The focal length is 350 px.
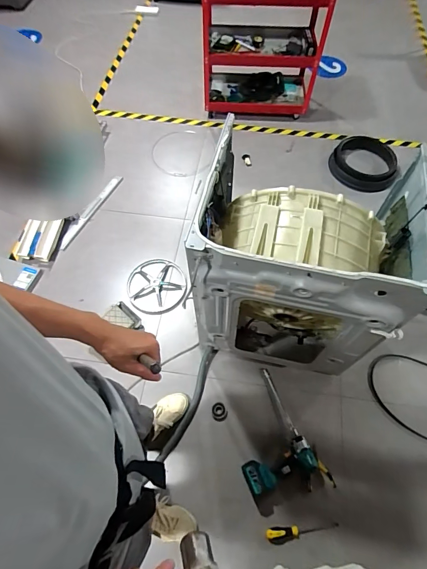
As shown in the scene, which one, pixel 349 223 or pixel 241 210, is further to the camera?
pixel 241 210

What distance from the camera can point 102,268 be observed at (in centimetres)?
165.3

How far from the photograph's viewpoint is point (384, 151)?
190.2 centimetres

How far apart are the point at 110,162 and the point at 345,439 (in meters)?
1.818

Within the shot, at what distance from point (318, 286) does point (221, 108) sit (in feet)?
5.533

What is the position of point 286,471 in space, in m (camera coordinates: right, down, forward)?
(0.250, 0.635, 1.213)

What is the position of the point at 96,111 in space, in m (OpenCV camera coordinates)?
(-0.750, -1.114, 2.182)

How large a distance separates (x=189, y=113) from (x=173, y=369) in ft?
5.033

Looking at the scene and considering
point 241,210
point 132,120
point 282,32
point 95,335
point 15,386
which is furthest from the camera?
point 132,120

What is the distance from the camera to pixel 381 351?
1440 mm

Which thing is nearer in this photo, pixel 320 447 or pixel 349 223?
pixel 349 223

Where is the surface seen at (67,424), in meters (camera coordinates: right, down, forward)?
(-0.149, 0.142, 0.368)

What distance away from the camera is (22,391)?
0.303 meters

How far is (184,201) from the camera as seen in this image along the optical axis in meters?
1.819

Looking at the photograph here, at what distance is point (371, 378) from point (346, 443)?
27.1 cm

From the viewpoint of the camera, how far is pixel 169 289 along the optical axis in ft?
5.218

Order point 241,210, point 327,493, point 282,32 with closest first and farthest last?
point 241,210 < point 327,493 < point 282,32

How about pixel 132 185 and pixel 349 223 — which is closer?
pixel 349 223

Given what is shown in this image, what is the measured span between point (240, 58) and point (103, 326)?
6.031ft

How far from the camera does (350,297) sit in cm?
80.5

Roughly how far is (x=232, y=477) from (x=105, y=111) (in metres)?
2.107

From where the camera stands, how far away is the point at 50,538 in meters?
0.345

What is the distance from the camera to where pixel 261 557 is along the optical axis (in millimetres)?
1157
